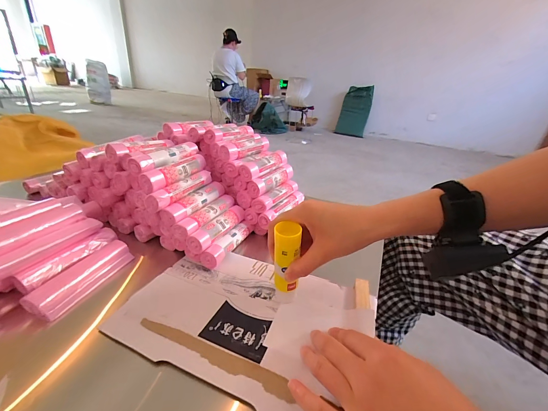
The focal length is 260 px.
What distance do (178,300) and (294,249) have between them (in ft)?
0.515

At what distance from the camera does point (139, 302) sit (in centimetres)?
30.6

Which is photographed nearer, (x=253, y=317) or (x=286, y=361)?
(x=286, y=361)

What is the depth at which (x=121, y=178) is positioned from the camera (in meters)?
0.394

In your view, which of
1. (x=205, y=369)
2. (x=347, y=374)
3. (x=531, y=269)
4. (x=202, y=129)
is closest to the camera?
(x=347, y=374)

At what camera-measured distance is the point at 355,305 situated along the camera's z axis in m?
0.321

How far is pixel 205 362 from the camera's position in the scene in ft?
0.815

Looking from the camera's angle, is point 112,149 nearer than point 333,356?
No

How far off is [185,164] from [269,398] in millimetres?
335

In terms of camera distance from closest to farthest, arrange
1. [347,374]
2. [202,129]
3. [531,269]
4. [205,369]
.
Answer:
[347,374]
[205,369]
[531,269]
[202,129]

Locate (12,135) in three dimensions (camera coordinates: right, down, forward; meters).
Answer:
(-0.775, -0.207, 0.772)

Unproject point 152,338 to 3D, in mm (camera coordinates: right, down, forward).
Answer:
(-124, 136, 266)

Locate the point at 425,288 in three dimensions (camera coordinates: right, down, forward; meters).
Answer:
(0.260, 0.143, 0.447)

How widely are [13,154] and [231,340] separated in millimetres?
938

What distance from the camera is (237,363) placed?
249 millimetres

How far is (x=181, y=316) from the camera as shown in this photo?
0.961ft

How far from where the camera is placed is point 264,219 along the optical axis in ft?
1.420

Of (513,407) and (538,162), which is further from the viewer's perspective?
(513,407)

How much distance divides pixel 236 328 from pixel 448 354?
865 millimetres

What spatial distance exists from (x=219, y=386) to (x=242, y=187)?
296 millimetres

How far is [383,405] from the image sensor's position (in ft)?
0.596

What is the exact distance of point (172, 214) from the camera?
1.207 feet

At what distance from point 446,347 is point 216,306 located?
87.9 centimetres
